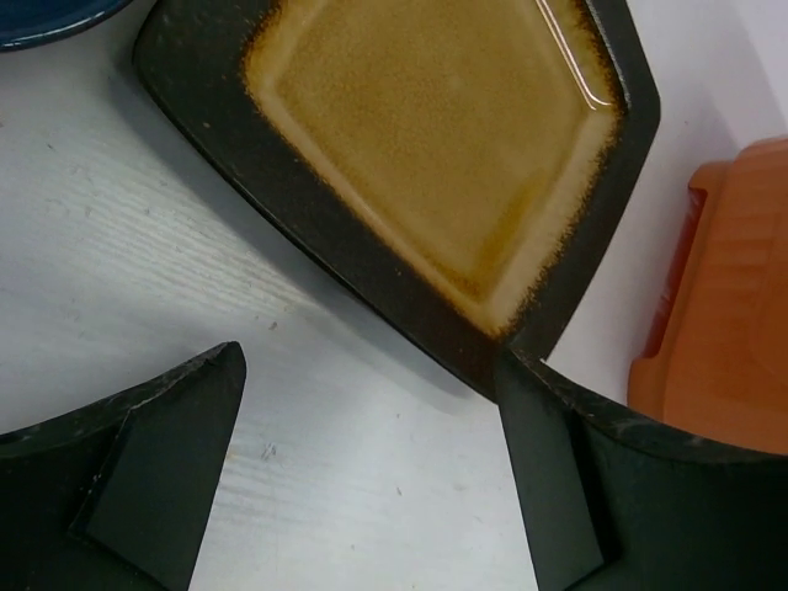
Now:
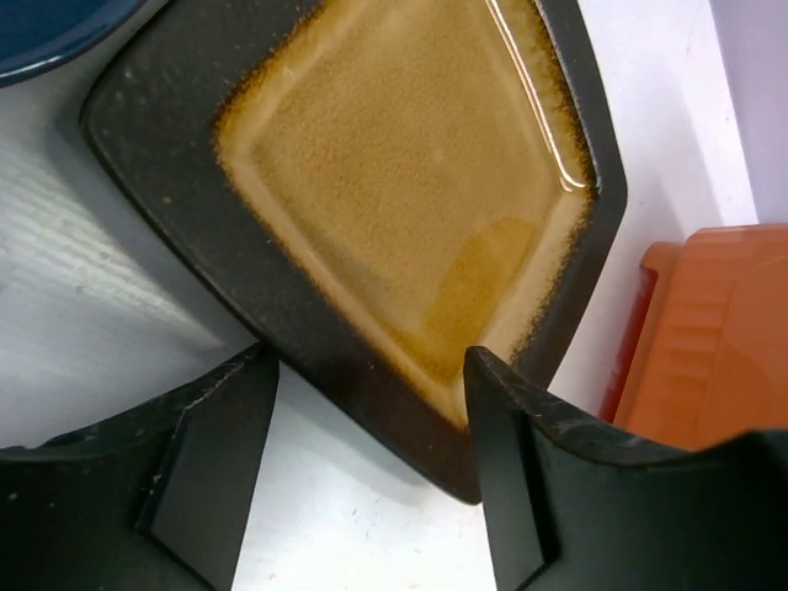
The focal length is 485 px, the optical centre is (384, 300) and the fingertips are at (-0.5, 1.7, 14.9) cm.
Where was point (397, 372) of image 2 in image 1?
[425, 281]
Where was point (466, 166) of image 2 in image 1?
[483, 91]
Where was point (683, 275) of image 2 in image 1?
[733, 190]
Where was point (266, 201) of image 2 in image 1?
[293, 128]
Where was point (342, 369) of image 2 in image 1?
[372, 275]
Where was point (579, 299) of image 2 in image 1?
[611, 216]
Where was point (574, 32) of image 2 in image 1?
out of view
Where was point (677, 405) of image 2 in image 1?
[726, 323]
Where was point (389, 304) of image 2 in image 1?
[415, 222]
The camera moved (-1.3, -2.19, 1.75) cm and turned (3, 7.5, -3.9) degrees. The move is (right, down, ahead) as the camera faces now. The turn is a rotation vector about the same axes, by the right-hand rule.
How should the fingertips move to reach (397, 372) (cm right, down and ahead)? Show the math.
Same point in image 1: (425, 281)
Lens distortion: small
With the camera's turn undone = (425, 281) rotated by (-3, -7.5, 3.9) degrees = (362, 307)
Parallax in y = 307 − 372 = -65 px
Pixels from centre = 307 − 300 = 7 px
Depth = (focal length × move down − pixels from centre × move ahead) / parallax = (485 × (-2.19) − 7 × 1.75) / (-65) = (-1062.15 − 12.25) / (-65) = -1074.4 / (-65) = 16.5 cm
Right of the camera = (x − centre x) × depth / focal length = (397 − 384) × 16.5 / 485 = 0.4 cm
Down from the camera = (y − centre y) × depth / focal length = (372 − 300) × 16.5 / 485 = 2.4 cm
Offset = (right, down, depth) − fingertips = (0.4, 2.4, 16.5) − (-0.5, 1.7, 14.9) = (0.9, 0.7, 1.6) cm
Between the fingers? maybe
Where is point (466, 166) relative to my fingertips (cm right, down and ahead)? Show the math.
Same point in image 1: (483, 91)
Lens distortion: small
With the camera's turn undone = (483, 91) rotated by (-3, -7.5, 3.9) degrees = (429, 129)
Parallax in x = 429 − 466 = -37 px
Pixels from centre = 429 − 384 = 45 px
Depth = (focal length × move right − pixels from centre × move ahead) / parallax = (485 × (-1.3) − 45 × 1.75) / (-37) = (-630.5 − 78.75) / (-37) = -709.25 / (-37) = 19.2 cm
Right of the camera = (x − centre x) × depth / focal length = (466 − 384) × 19.2 / 485 = 3.2 cm
Down from the camera = (y − centre y) × depth / focal length = (166 − 300) × 19.2 / 485 = -5.3 cm
Offset = (right, down, depth) − fingertips = (3.2, -5.3, 19.2) − (-0.5, 1.7, 14.9) = (3.7, -7.0, 4.3) cm
Between the fingers? no
